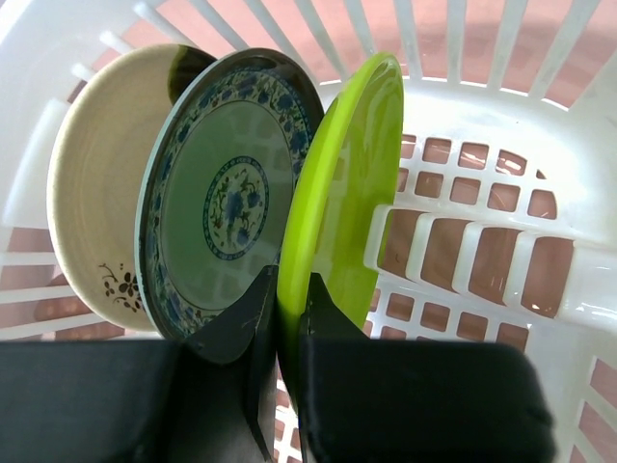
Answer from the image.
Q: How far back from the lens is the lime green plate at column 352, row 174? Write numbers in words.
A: nineteen centimetres
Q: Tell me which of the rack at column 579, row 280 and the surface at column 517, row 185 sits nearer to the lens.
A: the rack at column 579, row 280
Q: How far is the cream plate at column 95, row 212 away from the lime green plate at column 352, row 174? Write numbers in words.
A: twelve centimetres
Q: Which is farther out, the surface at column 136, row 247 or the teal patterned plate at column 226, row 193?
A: the teal patterned plate at column 226, row 193
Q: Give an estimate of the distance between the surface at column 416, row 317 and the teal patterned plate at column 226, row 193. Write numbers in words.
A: fourteen centimetres
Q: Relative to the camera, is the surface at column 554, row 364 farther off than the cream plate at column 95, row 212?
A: yes
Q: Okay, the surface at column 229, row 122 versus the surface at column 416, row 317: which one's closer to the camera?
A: the surface at column 229, row 122
